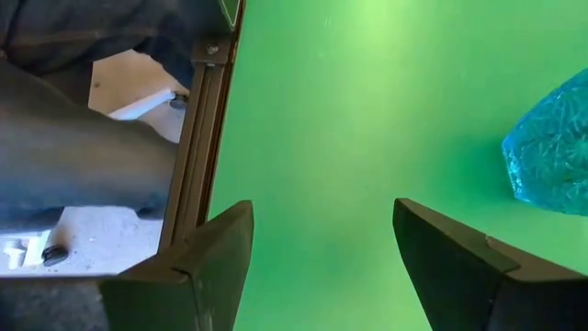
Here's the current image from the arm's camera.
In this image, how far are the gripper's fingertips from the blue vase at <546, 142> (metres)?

0.127 m

